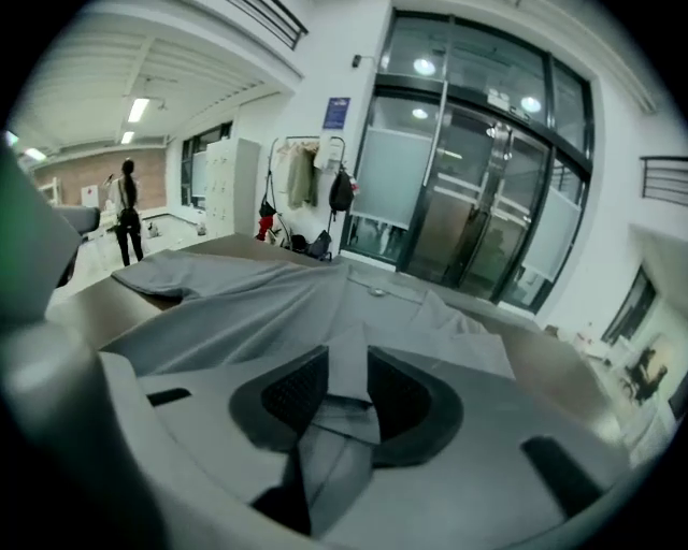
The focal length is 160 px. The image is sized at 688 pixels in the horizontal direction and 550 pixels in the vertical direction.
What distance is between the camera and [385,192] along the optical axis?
6.709 feet

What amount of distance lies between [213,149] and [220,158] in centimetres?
31.0

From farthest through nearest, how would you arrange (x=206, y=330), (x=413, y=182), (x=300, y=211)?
1. (x=300, y=211)
2. (x=413, y=182)
3. (x=206, y=330)

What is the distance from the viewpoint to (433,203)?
72.81 inches

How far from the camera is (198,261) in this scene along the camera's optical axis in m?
0.290

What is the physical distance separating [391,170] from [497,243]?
67.75 inches

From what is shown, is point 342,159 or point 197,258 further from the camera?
point 342,159

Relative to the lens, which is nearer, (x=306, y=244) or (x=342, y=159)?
(x=342, y=159)

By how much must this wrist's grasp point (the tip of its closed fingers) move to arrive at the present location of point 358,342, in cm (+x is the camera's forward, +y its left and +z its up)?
(10.3, -2.3, -4.7)

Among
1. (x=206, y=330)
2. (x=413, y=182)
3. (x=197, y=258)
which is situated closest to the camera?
(x=206, y=330)

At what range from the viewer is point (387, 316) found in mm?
272

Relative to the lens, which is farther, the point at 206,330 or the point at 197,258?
the point at 197,258

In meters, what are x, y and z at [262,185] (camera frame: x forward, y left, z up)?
(2.242, 1.325, 1.323)

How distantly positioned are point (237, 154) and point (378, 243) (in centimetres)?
245.2

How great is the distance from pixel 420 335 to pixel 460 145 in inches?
93.93

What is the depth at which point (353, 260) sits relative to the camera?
241.1 cm

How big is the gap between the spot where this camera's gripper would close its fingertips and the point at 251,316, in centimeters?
16.1

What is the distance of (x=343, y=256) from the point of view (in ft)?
8.196

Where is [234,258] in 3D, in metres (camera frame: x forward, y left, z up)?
(0.336, 0.261, 0.024)

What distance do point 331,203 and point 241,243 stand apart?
137.0 centimetres

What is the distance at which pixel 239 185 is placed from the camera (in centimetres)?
200.2

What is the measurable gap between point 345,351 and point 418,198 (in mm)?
2127

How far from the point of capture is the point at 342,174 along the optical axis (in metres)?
1.531

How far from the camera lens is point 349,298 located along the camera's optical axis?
0.298 meters

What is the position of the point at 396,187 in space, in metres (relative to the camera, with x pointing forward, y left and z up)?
(1.966, -0.655, 1.074)

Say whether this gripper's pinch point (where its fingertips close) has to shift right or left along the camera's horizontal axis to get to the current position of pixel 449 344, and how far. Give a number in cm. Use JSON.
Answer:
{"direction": "right", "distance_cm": 16.9}

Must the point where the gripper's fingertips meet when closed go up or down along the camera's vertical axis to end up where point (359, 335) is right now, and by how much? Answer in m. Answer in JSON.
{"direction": "down", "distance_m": 0.042}
